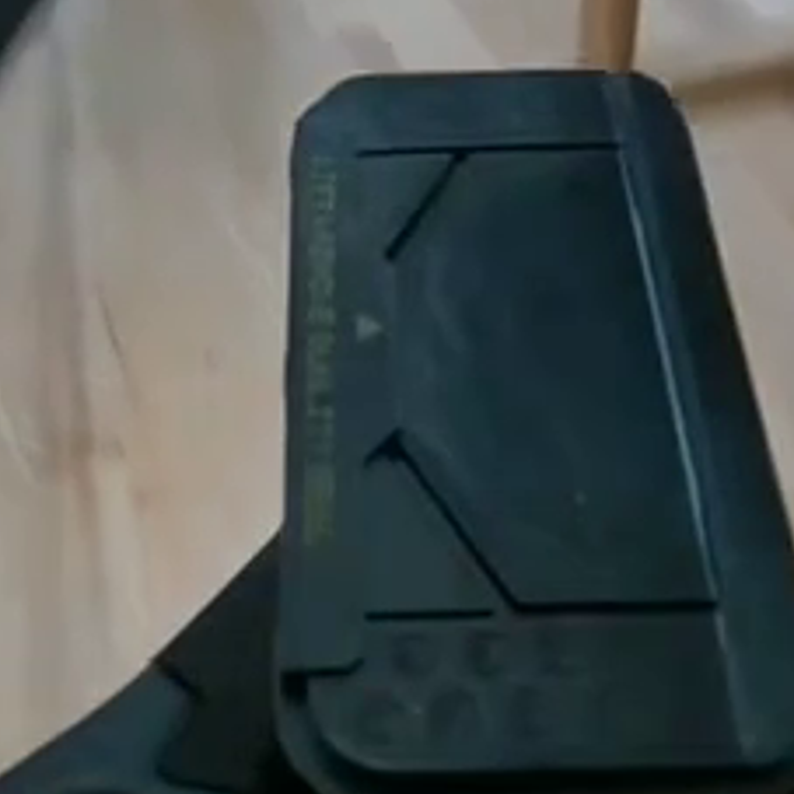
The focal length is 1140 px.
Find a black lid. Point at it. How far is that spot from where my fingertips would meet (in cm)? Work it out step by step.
Where the fingertips would meet: at (495, 582), depth ≈ 10.9 cm
Black lid: at (550, 655), depth ≈ 6.8 cm
Forward = object depth − fingertip depth = 6.8 − 10.9 = -4.1 cm
Right of the fingertips ≈ -0.1 cm
Down from the fingertips ≈ -0.3 cm
Total distance = √(forward² + right² + down²) = √((-4.1)² + (-0.1)² + (-0.3)²) = 4.1 cm
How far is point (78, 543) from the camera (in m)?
0.24
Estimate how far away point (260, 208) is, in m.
0.32
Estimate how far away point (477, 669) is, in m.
0.07
